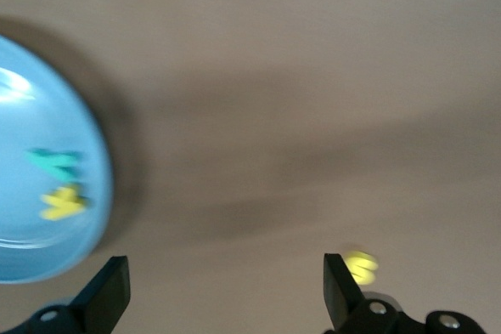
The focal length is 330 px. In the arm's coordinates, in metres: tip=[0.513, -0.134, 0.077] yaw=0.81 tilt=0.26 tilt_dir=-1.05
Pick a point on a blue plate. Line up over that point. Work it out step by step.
Blue plate: pixel (43, 171)
Spot straight below the gripper: (243, 181)
Error right in the picture ≈ -0.151 m
Error up in the picture ≈ 0.009 m
Picture right, in the arm's axes = (cos(yaw), sin(yaw)) = (cos(0.81), sin(0.81)) = (0.689, 0.724)
Picture up, in the arm's axes = (-sin(yaw), cos(yaw)) = (-0.724, 0.689)
Move = error right * picture right + error up * picture up = -0.151 * (0.689, 0.724) + 0.009 * (-0.724, 0.689) = (-0.111, -0.103) m
Target = tip + move = (0.513, -0.134) + (-0.111, -0.103) = (0.402, -0.237) m
Length of the move = sqrt((-0.111)^2 + (-0.103)^2) = 0.151 m
Lined up already (within 0.02 m)? 0.151 >= 0.02, so no
